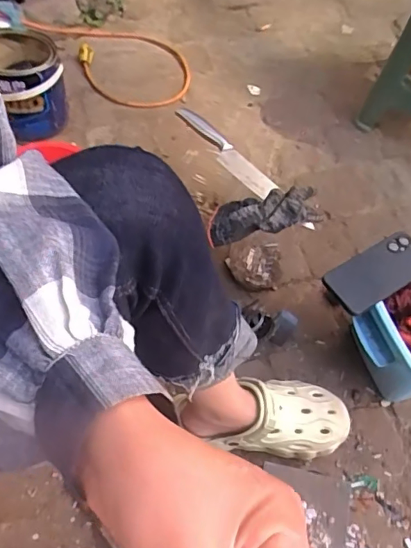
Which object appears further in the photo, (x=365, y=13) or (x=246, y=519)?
(x=365, y=13)

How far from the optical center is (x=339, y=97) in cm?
111.8

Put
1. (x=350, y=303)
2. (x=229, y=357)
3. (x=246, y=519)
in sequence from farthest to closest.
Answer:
1. (x=350, y=303)
2. (x=229, y=357)
3. (x=246, y=519)

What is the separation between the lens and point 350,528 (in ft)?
2.146

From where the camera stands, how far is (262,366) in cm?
79.2

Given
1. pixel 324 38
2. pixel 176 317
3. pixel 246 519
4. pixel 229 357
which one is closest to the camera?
pixel 246 519

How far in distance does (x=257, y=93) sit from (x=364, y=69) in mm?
261

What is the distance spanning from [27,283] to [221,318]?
0.286m

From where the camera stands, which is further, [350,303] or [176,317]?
[350,303]

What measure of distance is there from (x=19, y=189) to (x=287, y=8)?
123.3cm

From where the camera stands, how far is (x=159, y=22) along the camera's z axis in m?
1.291

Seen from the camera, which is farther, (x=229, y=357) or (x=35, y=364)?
(x=229, y=357)

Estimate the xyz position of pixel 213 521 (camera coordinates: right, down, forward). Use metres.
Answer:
(0.003, 0.095, 0.183)

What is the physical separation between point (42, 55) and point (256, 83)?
45.8cm

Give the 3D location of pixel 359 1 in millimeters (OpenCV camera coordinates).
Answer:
(392, -688, 1325)

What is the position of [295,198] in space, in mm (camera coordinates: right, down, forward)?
(128, -106, 718)

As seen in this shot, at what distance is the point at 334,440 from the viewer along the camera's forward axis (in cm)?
67.6

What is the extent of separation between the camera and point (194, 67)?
3.924 feet

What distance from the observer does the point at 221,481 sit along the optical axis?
0.637 feet

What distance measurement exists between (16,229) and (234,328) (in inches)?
11.95

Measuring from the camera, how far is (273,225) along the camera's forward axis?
730 mm

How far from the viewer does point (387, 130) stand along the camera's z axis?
1.078m

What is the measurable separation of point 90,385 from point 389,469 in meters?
0.629
